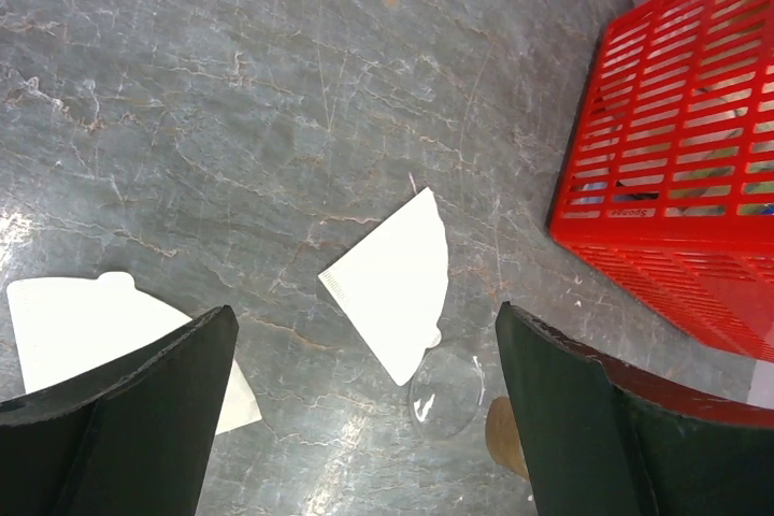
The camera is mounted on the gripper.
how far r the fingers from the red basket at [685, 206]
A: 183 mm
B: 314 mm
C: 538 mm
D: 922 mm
B

